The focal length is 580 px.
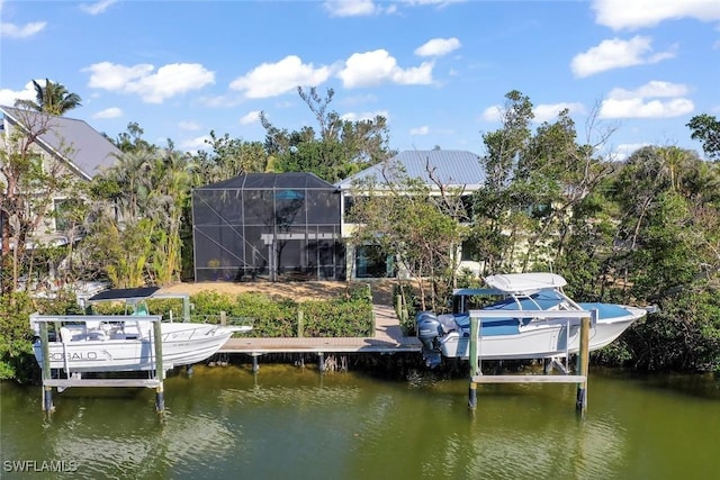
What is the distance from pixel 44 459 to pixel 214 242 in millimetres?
14806

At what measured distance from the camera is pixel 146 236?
2375 centimetres

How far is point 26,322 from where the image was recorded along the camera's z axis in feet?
53.4

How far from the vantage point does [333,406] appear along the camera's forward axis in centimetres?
1445

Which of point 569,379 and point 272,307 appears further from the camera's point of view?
point 272,307

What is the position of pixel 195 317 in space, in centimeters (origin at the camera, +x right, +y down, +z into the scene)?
(-493, 232, 1727)

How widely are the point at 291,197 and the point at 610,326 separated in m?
15.6

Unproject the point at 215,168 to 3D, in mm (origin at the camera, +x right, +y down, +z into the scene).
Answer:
(-9191, -4578, 36688)

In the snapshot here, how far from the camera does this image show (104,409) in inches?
565

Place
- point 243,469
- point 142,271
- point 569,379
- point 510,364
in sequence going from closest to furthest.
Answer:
point 243,469 → point 569,379 → point 510,364 → point 142,271

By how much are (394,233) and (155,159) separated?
1202 centimetres

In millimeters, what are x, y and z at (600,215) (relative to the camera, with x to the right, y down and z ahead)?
(7974, -822, 19156)

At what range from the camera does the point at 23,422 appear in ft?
44.8

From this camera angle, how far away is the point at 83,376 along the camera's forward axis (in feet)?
51.6

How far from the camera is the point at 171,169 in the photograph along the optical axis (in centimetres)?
2609

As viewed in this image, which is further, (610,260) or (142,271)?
(142,271)

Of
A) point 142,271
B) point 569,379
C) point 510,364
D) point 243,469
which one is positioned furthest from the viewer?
point 142,271

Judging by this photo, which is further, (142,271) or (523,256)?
(142,271)

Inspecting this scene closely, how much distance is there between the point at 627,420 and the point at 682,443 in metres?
1.30

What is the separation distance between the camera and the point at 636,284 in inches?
656

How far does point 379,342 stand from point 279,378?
9.89 feet

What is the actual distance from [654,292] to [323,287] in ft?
43.7

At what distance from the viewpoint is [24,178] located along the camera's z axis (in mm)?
18141
